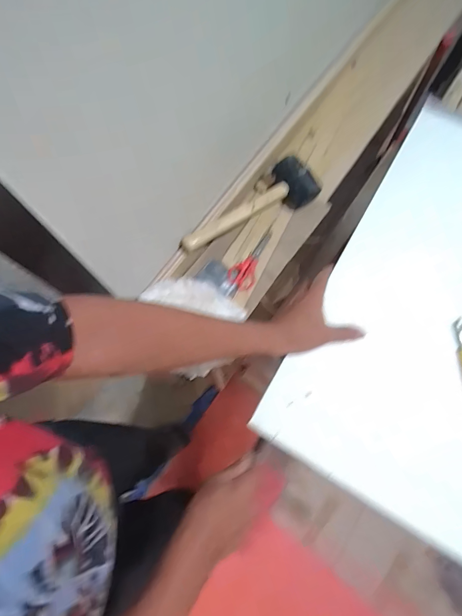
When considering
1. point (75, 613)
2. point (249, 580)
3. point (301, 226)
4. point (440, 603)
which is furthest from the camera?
point (249, 580)

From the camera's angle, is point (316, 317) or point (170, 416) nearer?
point (316, 317)

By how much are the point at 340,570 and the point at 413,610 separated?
234 millimetres

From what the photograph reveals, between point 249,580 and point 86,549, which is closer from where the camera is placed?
point 86,549

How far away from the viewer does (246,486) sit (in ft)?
1.319

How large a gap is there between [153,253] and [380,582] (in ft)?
4.444

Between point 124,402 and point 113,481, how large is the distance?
455 mm

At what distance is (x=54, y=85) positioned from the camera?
0.201 m

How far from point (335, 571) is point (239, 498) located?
113.4cm

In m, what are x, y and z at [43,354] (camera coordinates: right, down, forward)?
(-0.142, 0.035, 0.238)

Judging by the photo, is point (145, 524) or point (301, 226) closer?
point (301, 226)

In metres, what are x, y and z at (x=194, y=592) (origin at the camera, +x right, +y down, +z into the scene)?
(-0.037, 0.286, 0.316)

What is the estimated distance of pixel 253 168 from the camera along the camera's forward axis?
60.6cm

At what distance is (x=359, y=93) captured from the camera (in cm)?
67.9

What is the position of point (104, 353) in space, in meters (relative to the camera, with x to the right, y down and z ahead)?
(-0.114, 0.041, 0.284)

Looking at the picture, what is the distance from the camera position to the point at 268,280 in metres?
0.576

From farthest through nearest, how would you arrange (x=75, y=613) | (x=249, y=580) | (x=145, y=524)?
(x=249, y=580)
(x=145, y=524)
(x=75, y=613)

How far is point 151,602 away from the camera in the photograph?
30.9 cm

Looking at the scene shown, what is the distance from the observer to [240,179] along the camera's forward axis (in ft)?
1.932

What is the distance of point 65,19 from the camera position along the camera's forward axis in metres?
0.149

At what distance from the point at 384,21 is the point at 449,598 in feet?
5.586

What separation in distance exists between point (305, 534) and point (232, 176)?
137.0 cm

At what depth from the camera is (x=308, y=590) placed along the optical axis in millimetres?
1161
